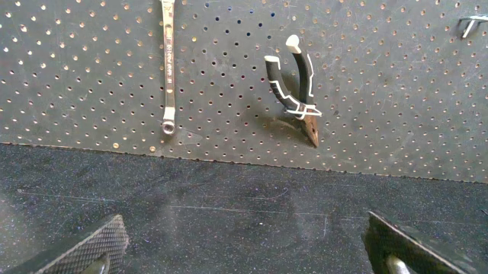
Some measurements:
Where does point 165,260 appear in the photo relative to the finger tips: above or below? In the photo, point 165,260 is below the finger tips.
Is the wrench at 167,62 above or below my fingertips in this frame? The wrench at 167,62 appears above the fingertips in the frame.
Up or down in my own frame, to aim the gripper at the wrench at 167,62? To aim directly at the wrench at 167,62, the end effector must shift, in its own frame, up.
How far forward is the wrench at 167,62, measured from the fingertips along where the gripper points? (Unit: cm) Along the gripper's pointing direction, the wrench at 167,62 lies ahead of the fingertips by 23.5 centimetres.
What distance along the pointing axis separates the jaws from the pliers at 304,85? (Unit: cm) The pliers at 304,85 lies ahead of the gripper tips, along the gripper axis, by 23.8 centimetres.
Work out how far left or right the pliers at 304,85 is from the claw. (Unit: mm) Measured left/right from the fingertips, the pliers at 304,85 sits 66 millimetres right.
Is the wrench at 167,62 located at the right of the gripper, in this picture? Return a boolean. false
